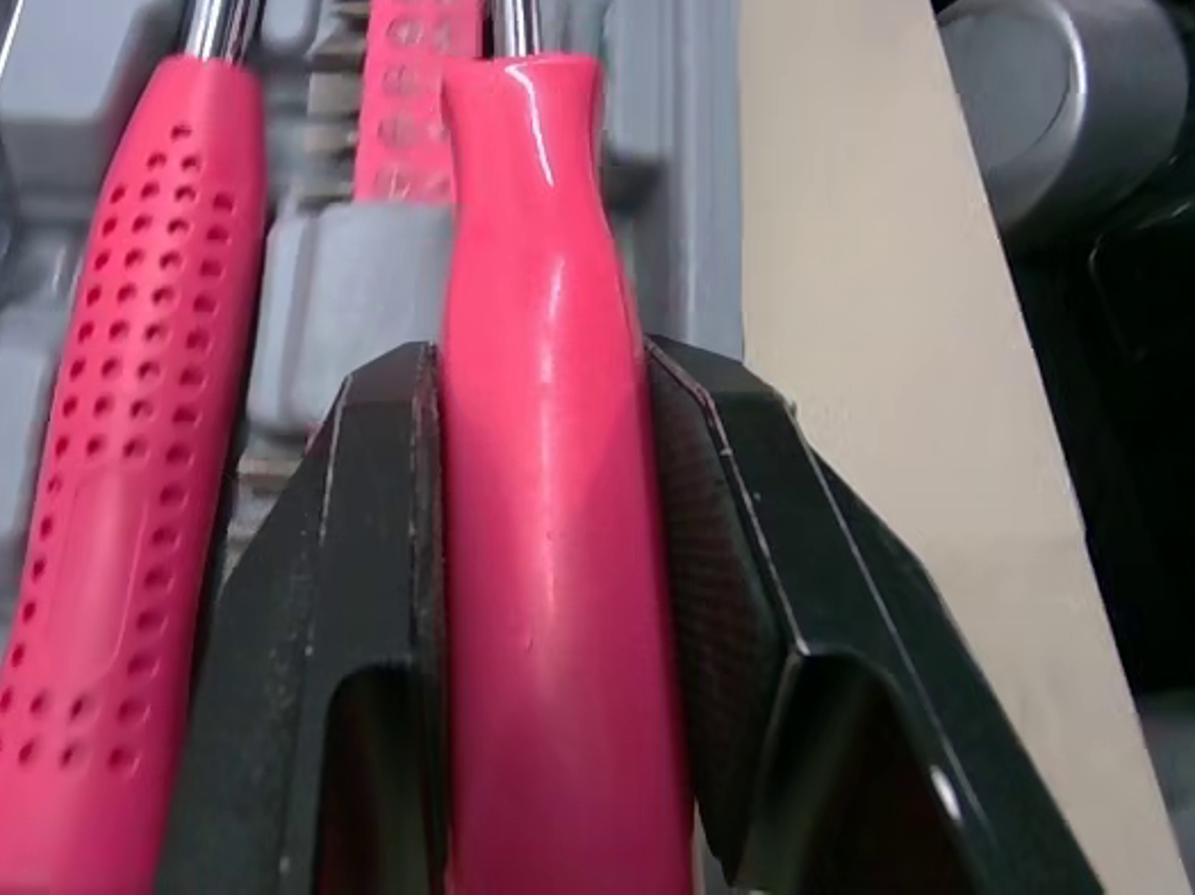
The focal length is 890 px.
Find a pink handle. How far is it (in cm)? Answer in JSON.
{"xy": [69, 779], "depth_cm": 8.7}
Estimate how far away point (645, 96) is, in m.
0.120
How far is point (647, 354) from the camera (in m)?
0.090
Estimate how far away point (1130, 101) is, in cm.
25.8
